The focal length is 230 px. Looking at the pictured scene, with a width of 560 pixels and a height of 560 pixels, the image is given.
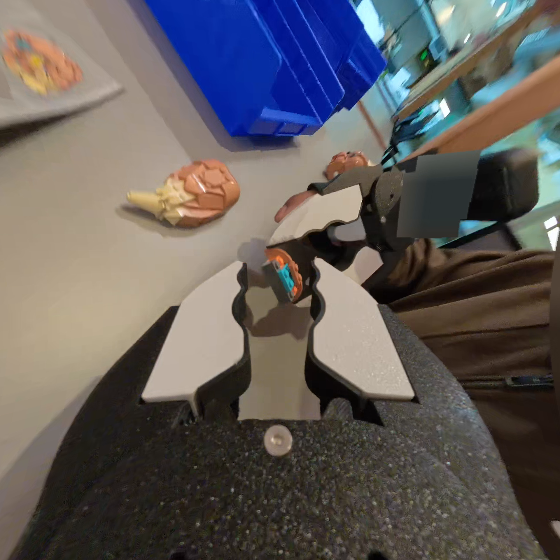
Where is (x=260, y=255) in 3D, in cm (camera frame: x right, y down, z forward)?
(-2.2, -2.7, 26.1)

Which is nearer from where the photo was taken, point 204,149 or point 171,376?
point 171,376

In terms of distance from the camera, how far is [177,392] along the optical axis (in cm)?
6.3

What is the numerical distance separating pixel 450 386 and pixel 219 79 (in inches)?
13.62

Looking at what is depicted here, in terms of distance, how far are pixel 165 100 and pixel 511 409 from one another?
1.419ft

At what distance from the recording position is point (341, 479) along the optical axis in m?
0.044

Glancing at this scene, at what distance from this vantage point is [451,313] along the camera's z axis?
0.306 m

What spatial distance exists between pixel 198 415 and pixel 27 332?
11.8 cm

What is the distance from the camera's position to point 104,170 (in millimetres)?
173

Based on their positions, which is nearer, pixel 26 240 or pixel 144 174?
pixel 26 240

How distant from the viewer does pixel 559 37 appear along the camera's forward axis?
10.207ft

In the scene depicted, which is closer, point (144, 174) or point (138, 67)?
point (144, 174)

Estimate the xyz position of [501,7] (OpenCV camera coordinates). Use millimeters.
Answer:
(3737, -4593, 3963)

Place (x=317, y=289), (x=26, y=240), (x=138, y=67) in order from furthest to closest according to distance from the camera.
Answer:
1. (x=138, y=67)
2. (x=26, y=240)
3. (x=317, y=289)

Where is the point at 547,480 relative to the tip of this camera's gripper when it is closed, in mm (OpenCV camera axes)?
(188, 149, 20)

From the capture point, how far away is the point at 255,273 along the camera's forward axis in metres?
0.246

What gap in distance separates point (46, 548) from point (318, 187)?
202mm

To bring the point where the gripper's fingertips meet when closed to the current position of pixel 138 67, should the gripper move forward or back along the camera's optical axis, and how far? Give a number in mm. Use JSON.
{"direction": "forward", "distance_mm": 87}

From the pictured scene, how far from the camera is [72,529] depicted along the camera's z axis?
0.039 meters

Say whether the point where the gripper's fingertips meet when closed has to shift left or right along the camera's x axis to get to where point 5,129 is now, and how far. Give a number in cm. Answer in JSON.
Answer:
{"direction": "left", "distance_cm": 16.4}

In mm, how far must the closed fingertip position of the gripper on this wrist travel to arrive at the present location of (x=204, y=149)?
192

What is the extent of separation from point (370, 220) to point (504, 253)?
29.9cm

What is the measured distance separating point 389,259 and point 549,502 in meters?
0.196

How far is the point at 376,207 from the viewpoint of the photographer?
0.658ft

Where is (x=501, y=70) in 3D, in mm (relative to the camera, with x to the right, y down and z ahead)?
(4074, -3844, 4316)

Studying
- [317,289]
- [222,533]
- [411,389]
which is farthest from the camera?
[317,289]

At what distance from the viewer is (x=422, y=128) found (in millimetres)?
4221
